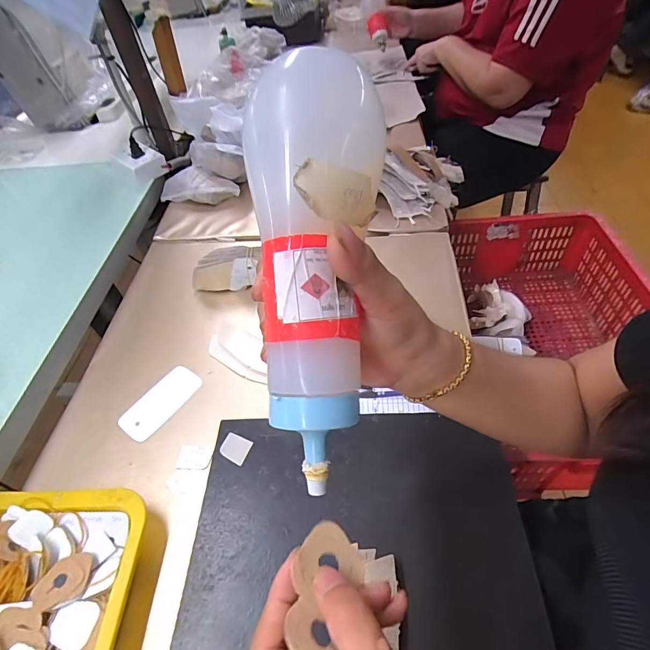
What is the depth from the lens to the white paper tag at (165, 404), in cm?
51.5
